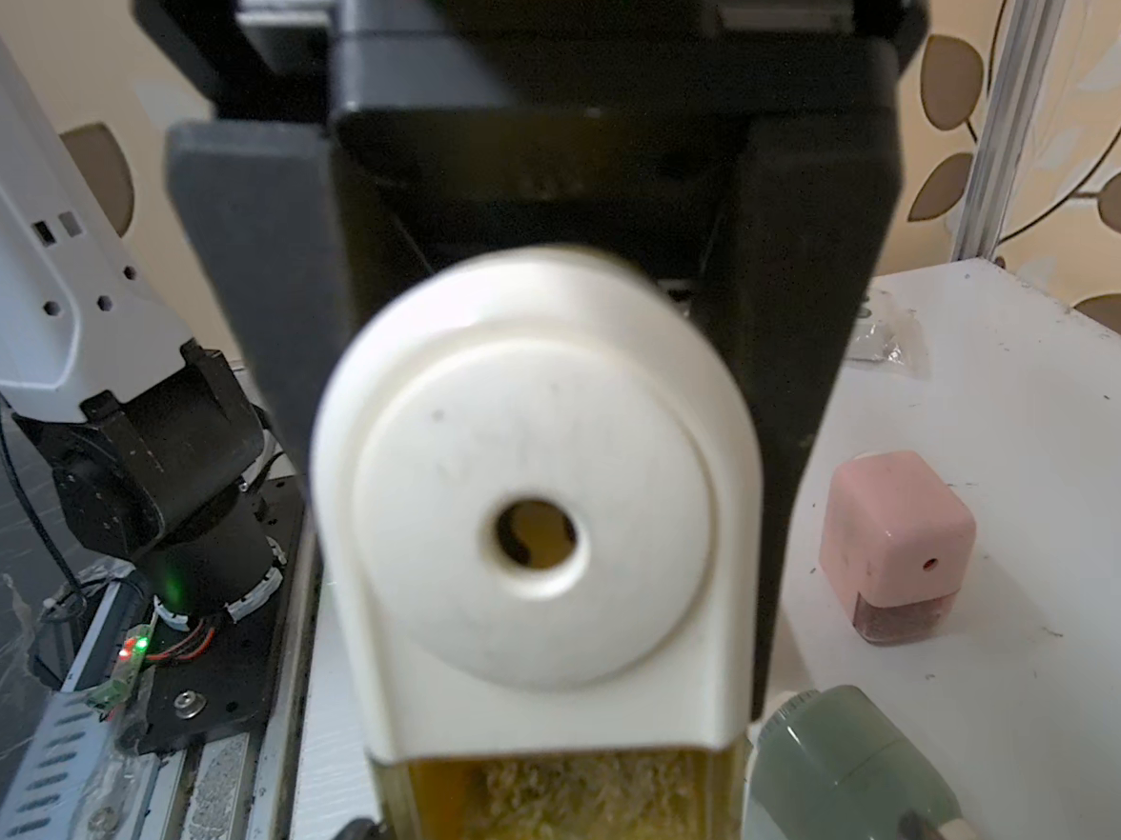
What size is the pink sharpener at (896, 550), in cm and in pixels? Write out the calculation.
Physical size ≈ 10.0 cm
Edges: (884, 644), (910, 452)
Size in pixels = √((910 − 884)² + (644 − 452)²) = 194 px
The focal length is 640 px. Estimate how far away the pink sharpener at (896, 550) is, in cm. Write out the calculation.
Depth = focal length × physical size / size in pixels = 640 × 10.0 / 194 = 33.0 cm
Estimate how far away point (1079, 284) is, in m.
0.638
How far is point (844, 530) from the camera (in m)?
0.353
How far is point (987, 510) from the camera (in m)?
0.434
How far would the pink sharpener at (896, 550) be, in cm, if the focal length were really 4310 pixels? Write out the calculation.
Depth = focal length × physical size / size in pixels = 4310 × 10.0 / 194 = 222.2 cm
